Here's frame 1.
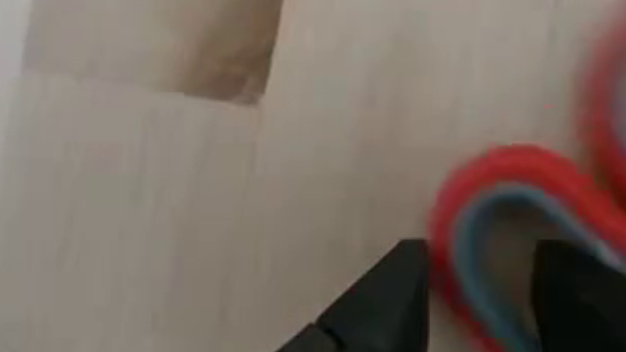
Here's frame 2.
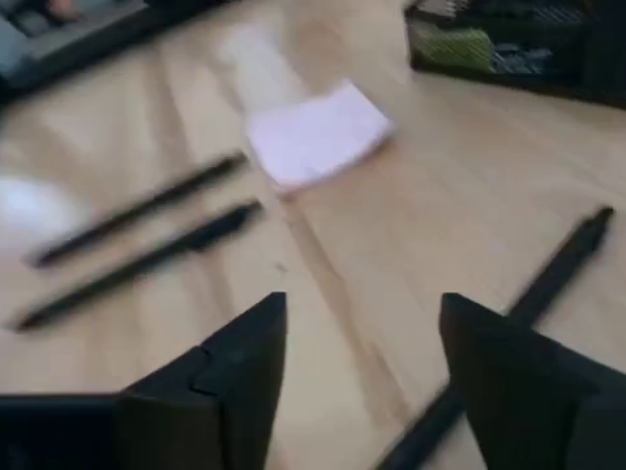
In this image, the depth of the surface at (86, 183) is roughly 31 cm.
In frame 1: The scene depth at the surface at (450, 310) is 11 cm.
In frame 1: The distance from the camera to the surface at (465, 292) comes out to 10 cm.
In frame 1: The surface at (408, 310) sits 8 cm from the camera.
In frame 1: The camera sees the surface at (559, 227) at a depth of 10 cm.
